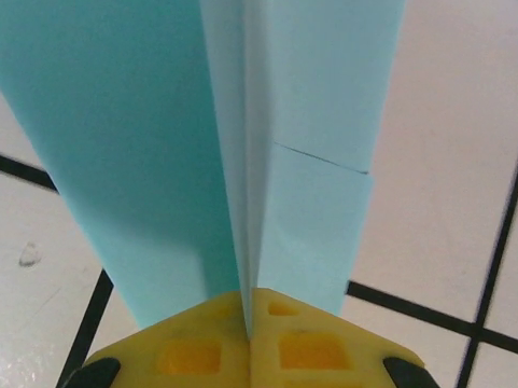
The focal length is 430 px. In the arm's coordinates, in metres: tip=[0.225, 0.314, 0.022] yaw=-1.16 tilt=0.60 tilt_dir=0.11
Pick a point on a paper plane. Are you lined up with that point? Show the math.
Paper plane: at (165, 78)
Going straight down, the gripper lands at: (237, 301)
Offset right in the image ≈ -0.017 m
Offset up in the image ≈ 0.056 m
Image right, in the arm's axes = (cos(yaw), sin(yaw)) = (cos(-1.16), sin(-1.16)) = (0.399, -0.917)
Image up, in the arm's axes = (-sin(yaw), cos(yaw)) = (0.917, 0.399)
Move = offset right × image right + offset up × image up = -0.017 × (0.399, -0.917) + 0.056 × (0.917, 0.399) = (0.045, 0.038) m
New position = tip + move = (0.225, 0.314) + (0.045, 0.038) = (0.270, 0.352) m
Distance to move = √(0.045² + 0.038²) = 0.059 m
Lined up (within 0.02 m)? 0.059 ≥ 0.02, so no
